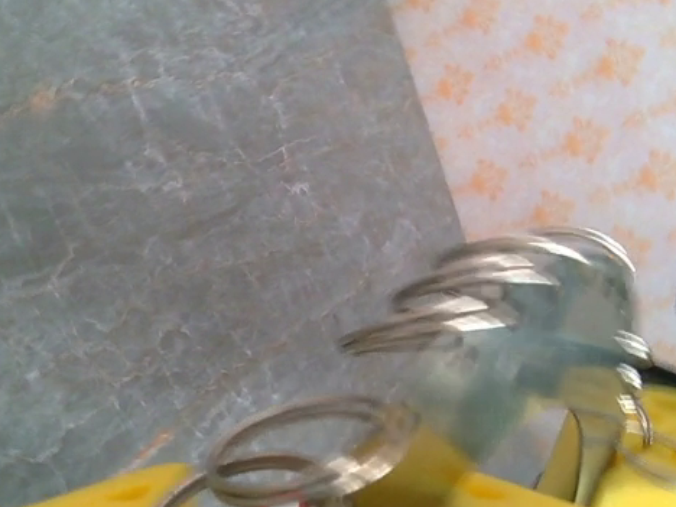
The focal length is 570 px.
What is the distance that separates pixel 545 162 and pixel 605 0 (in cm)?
19.7

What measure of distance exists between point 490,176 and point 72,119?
60.8cm

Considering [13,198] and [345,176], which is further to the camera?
[345,176]

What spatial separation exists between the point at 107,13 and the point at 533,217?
585mm

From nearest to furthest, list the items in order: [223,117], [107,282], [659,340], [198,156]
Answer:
[107,282]
[198,156]
[223,117]
[659,340]

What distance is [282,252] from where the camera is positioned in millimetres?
385

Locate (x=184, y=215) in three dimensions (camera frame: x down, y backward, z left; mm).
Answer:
(-21, -317, 87)

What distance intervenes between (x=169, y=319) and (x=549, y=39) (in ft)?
2.140

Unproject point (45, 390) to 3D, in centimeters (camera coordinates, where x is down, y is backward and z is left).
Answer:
(5.5, -21.6, 11.7)

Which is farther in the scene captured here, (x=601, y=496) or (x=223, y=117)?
(x=223, y=117)

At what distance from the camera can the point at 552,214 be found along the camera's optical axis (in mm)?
741

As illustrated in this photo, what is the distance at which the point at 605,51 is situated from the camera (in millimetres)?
711

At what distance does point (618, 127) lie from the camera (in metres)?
0.704

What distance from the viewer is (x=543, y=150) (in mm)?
746

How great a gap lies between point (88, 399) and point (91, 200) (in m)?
0.095

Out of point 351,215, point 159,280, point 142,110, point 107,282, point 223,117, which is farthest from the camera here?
point 351,215

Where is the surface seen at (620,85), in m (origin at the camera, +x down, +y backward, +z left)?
(-0.197, -0.703, -0.332)

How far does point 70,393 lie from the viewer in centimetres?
22.4

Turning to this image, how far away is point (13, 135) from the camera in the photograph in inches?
9.52

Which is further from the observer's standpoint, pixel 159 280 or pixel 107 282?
pixel 159 280

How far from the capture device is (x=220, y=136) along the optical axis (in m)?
0.369

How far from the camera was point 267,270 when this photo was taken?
36.6 centimetres

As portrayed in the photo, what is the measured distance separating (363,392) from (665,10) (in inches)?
22.78
